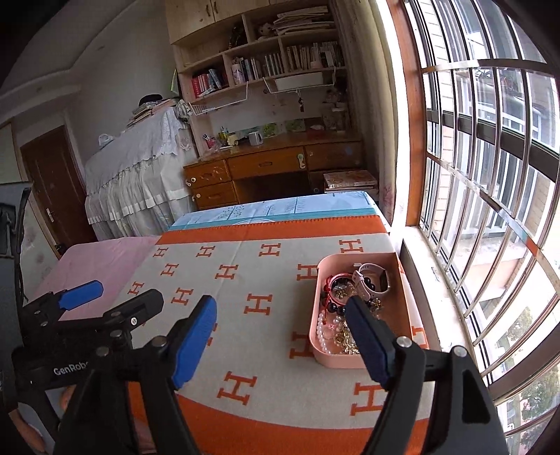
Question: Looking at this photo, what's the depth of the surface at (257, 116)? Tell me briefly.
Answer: In this image, the depth of the surface at (257, 116) is roughly 153.1 cm.

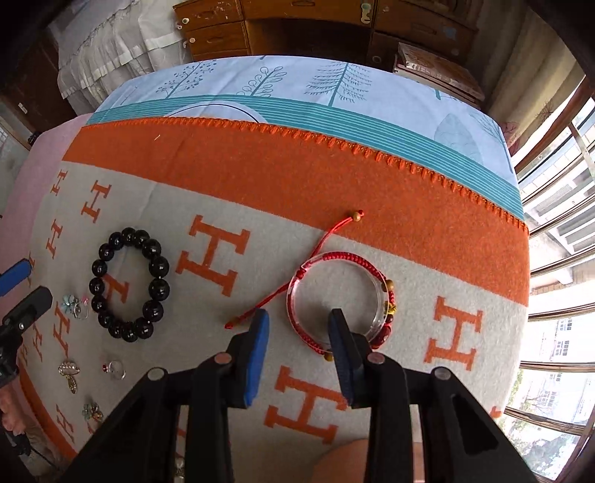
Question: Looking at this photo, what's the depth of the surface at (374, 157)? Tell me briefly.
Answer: In this image, the depth of the surface at (374, 157) is roughly 15.6 cm.

